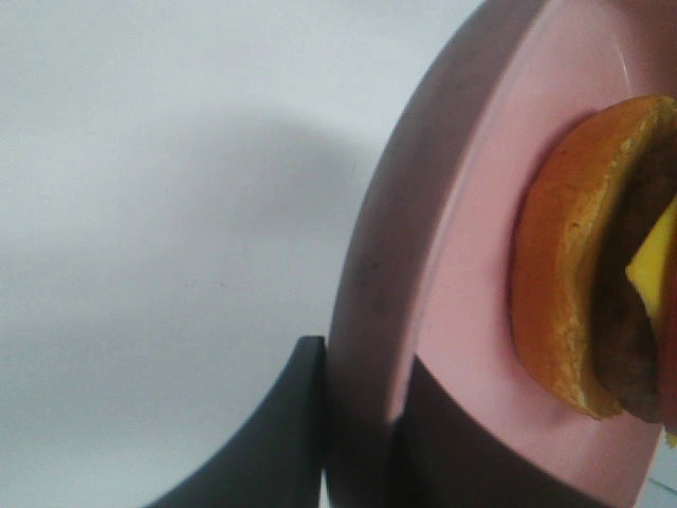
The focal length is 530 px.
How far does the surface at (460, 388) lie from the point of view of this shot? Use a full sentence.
As far as I can tell, the surface at (460, 388) is 13.9cm from the camera.
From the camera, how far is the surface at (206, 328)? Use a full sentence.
The scene depth at the surface at (206, 328) is 30.3cm.
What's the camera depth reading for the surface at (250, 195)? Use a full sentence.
The surface at (250, 195) appears at a camera distance of 29.9cm.
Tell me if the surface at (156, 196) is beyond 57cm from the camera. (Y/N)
N
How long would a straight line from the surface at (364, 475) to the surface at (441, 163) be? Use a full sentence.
The straight-line distance between the surface at (364, 475) and the surface at (441, 163) is 5.0cm.
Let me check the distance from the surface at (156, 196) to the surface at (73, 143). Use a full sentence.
The real-world distance between the surface at (156, 196) and the surface at (73, 143) is approximately 4.5cm.
